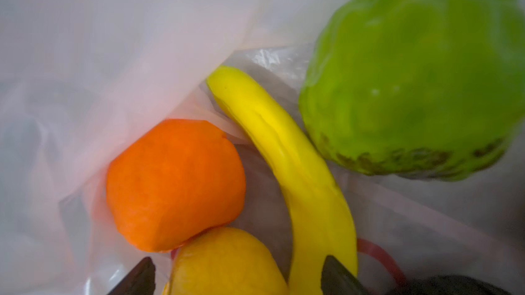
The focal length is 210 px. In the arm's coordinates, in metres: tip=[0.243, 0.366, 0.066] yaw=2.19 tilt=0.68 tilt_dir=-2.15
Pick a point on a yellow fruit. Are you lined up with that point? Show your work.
Yellow fruit: at (225, 283)
Going straight down, the gripper lands at: (236, 267)
Error right in the picture: about -0.002 m
Error up in the picture: about -0.002 m
Picture right, in the arm's axes = (cos(yaw), sin(yaw)) = (cos(2.19), sin(2.19)) = (-0.580, 0.814)
Picture up, in the arm's axes = (-sin(yaw), cos(yaw)) = (-0.814, -0.580)
Move = error right * picture right + error up * picture up = -0.002 * (-0.580, 0.814) + (-0.002) * (-0.814, -0.580) = (0.003, 0.000) m
Goal = tip + move = (0.243, 0.366) + (0.003, 0.000) = (0.246, 0.366) m
Distance to move = sqrt(0.003^2 + 0.000^2) = 0.003 m
Lined up (within 0.02 m)? 0.003 < 0.02, so yes
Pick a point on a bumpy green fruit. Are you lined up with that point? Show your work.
Bumpy green fruit: at (420, 70)
Going straight down, the gripper lands at: (236, 267)
Error right in the picture: about 0.065 m
Error up in the picture: about 0.067 m
Picture right, in the arm's axes = (cos(yaw), sin(yaw)) = (cos(2.19), sin(2.19)) = (-0.580, 0.814)
Picture up, in the arm's axes = (-sin(yaw), cos(yaw)) = (-0.814, -0.580)
Move = error right * picture right + error up * picture up = 0.065 * (-0.580, 0.814) + 0.067 * (-0.814, -0.580) = (-0.092, 0.014) m
Goal = tip + move = (0.243, 0.366) + (-0.092, 0.014) = (0.151, 0.380) m
Distance to move = sqrt((-0.092)^2 + 0.014^2) = 0.093 m
Lined up (within 0.02 m)? 0.093 >= 0.02, so no
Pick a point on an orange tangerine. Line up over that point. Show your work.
Orange tangerine: at (174, 183)
Going straight down, the gripper lands at: (236, 267)
Error right in the picture: about -0.026 m
Error up in the picture: about 0.036 m
Picture right, in the arm's axes = (cos(yaw), sin(yaw)) = (cos(2.19), sin(2.19)) = (-0.580, 0.814)
Picture up, in the arm's axes = (-sin(yaw), cos(yaw)) = (-0.814, -0.580)
Move = error right * picture right + error up * picture up = -0.026 * (-0.580, 0.814) + 0.036 * (-0.814, -0.580) = (-0.014, -0.042) m
Goal = tip + move = (0.243, 0.366) + (-0.014, -0.042) = (0.229, 0.324) m
Distance to move = sqrt((-0.014)^2 + (-0.042)^2) = 0.044 m
Lined up already (within 0.02 m)? 0.044 >= 0.02, so no
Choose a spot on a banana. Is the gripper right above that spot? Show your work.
Banana: at (294, 163)
Going straight down, the gripper lands at: (236, 267)
Error right in the picture: about 0.027 m
Error up in the picture: about 0.045 m
Picture right, in the arm's axes = (cos(yaw), sin(yaw)) = (cos(2.19), sin(2.19)) = (-0.580, 0.814)
Picture up, in the arm's axes = (-sin(yaw), cos(yaw)) = (-0.814, -0.580)
Move = error right * picture right + error up * picture up = 0.027 * (-0.580, 0.814) + 0.045 * (-0.814, -0.580) = (-0.052, -0.004) m
Goal = tip + move = (0.243, 0.366) + (-0.052, -0.004) = (0.191, 0.362) m
Distance to move = sqrt((-0.052)^2 + (-0.004)^2) = 0.052 m
Lined up (within 0.02 m)? 0.052 >= 0.02, so no
